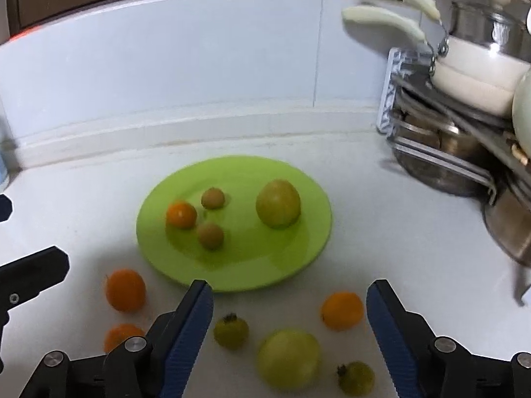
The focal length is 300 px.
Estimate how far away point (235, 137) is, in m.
0.51
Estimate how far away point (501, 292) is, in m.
0.28
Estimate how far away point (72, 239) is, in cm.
30.9
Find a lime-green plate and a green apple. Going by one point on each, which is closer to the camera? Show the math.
Lime-green plate: at (286, 258), depth: about 29.4 cm
Green apple: at (288, 360), depth: about 19.0 cm
Compare the depths: 19.0 < 29.4
Closer: green apple
